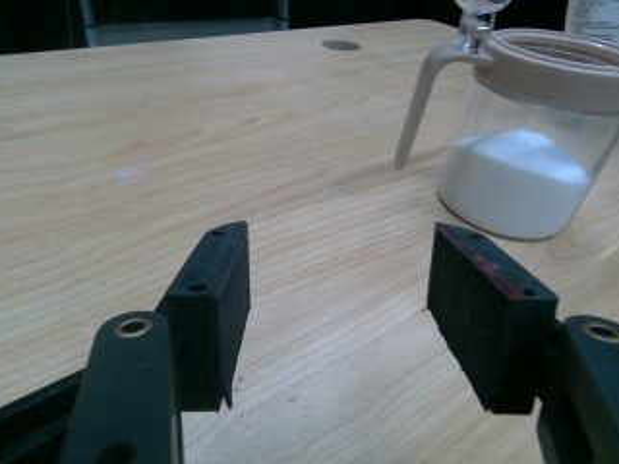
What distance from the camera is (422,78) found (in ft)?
0.71

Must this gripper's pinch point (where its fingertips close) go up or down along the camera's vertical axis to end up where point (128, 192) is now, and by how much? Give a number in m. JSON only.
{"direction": "up", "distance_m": 0.031}

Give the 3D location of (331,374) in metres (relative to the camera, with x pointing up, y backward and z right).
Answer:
(-0.054, -0.161, 0.008)

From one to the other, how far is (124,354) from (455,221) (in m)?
0.22

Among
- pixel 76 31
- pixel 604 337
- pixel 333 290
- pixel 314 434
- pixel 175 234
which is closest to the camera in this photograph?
pixel 604 337

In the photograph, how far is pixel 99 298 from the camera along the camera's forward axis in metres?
0.18

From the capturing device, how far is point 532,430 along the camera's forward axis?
0.15 m

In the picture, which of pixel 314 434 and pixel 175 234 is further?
pixel 175 234

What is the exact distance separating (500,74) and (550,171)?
55 mm

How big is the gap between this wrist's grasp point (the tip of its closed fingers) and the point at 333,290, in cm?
8.4

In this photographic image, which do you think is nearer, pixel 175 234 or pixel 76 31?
pixel 175 234

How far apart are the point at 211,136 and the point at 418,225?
0.16 metres

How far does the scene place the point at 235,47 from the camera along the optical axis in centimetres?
48.6

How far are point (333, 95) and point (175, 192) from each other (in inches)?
8.06

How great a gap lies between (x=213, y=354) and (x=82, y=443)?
32 millimetres

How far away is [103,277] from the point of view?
0.19m

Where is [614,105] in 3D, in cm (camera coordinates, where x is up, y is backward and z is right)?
(5.6, -18.7, 13.5)

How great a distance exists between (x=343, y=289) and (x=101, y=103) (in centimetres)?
26.6

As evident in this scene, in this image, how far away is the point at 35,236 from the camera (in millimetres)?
207

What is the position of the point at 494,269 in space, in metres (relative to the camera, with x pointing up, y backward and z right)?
(-0.007, -0.079, 0.034)

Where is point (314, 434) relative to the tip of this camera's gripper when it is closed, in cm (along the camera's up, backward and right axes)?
(-6.1, -2.8, -0.5)

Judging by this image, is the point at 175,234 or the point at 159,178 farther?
the point at 159,178

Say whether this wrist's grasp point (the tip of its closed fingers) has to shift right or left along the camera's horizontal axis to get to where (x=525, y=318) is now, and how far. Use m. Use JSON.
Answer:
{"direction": "right", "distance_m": 0.028}

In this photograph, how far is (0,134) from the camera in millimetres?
283

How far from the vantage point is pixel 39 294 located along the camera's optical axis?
178 mm

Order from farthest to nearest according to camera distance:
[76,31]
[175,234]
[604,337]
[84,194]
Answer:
[76,31] → [84,194] → [175,234] → [604,337]

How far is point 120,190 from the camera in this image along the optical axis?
9.57 inches
